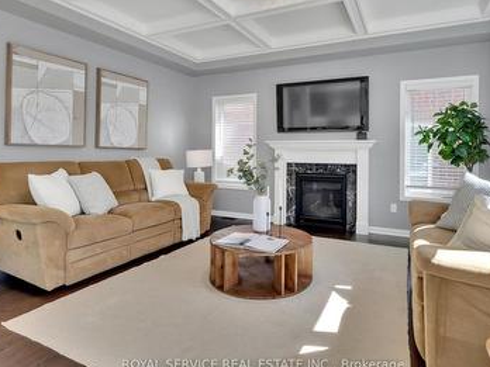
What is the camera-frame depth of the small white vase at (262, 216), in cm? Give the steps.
Edges: (261, 194), (261, 232)
Real span across the view: about 35.1 cm
Span in pixels = 232 - 194 = 38 px
Focal length: about 320 px
Depth = focal length * real span / span in pixels = 320 * 35.1 / 38 = 295.6 cm
